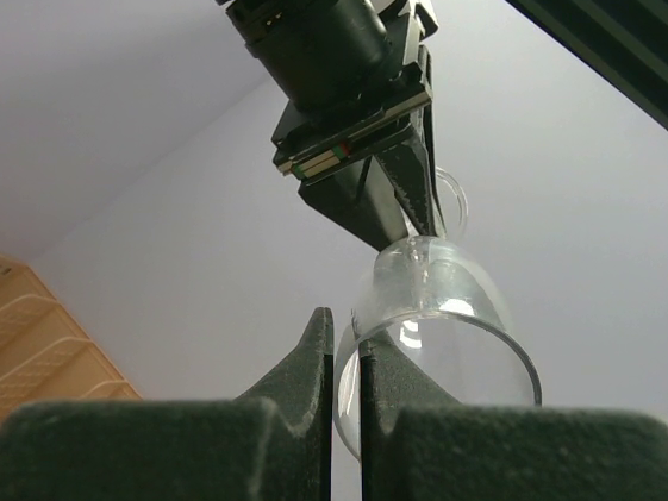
the surface at (x=233, y=102) range from camera:
81.3 centimetres
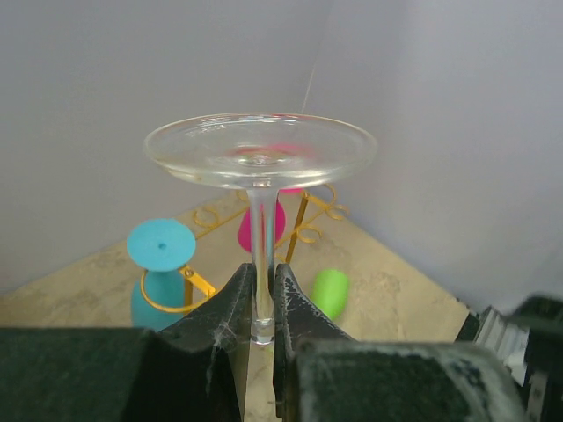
the surface at (x=55, y=77) range from camera:
51.2 centimetres
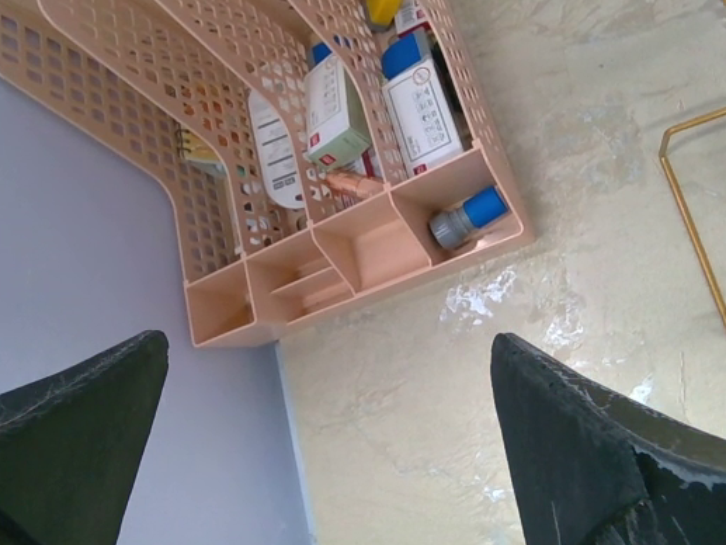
the surface at (x=44, y=364) range from camera:
41.7 centimetres
